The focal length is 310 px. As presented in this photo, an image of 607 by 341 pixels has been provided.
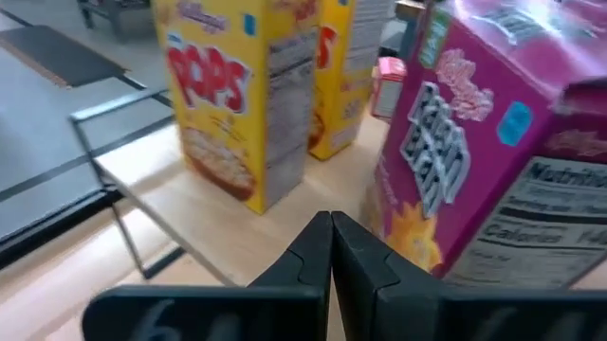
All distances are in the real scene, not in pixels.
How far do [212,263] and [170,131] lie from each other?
130mm

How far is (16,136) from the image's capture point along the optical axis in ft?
5.819

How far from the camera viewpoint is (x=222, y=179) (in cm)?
19.4

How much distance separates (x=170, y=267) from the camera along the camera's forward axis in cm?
32.2

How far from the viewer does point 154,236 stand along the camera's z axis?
34.9 cm

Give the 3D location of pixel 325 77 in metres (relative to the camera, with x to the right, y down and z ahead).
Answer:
(0.013, -0.060, 0.193)

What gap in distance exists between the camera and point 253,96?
140 mm

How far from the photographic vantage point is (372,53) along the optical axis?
20.3cm

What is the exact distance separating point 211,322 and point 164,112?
237.9 cm

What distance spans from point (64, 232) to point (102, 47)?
3270 millimetres

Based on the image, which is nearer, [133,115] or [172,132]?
[172,132]

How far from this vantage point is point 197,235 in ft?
0.574

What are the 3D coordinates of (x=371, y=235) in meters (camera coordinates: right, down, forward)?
(0.018, 0.017, 0.085)

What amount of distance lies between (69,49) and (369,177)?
354.7 cm

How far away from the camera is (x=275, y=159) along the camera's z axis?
0.557ft

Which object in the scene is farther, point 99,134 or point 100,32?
point 100,32

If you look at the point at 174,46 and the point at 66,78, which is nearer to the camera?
the point at 174,46

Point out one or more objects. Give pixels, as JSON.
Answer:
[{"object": "askew pink box", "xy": [474, 162]}]
